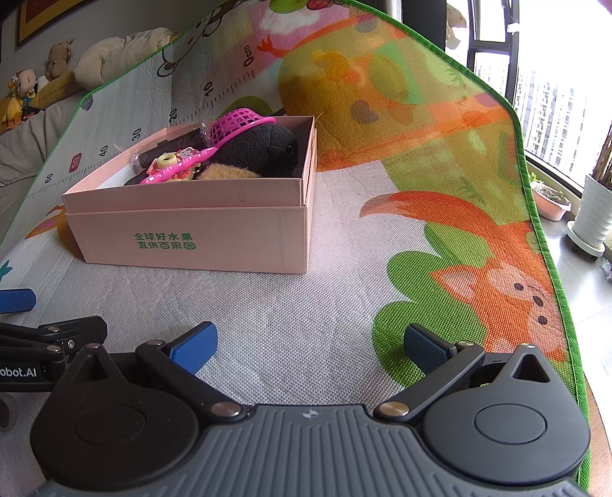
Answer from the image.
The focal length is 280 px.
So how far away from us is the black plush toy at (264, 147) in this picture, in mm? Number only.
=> 237
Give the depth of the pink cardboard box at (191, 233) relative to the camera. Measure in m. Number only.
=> 0.173
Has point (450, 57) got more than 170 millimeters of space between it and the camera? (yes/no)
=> Yes.
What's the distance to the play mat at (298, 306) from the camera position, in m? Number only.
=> 0.169
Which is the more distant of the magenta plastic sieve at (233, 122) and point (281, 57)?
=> point (281, 57)
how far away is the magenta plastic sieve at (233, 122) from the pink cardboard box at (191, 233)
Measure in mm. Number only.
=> 134
